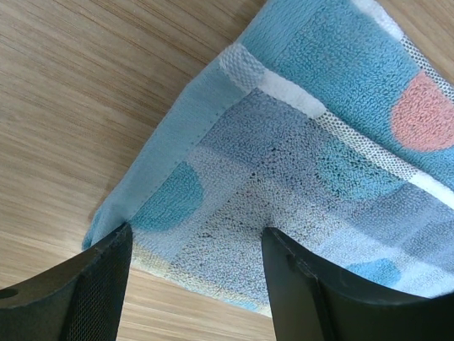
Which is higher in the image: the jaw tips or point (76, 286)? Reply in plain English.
In the image, the jaw tips appear higher than point (76, 286).

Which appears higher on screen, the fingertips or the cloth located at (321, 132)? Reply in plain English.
In the photo, the cloth located at (321, 132) appears higher than the fingertips.

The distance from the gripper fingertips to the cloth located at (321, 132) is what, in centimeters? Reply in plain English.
Approximately 7 centimeters.

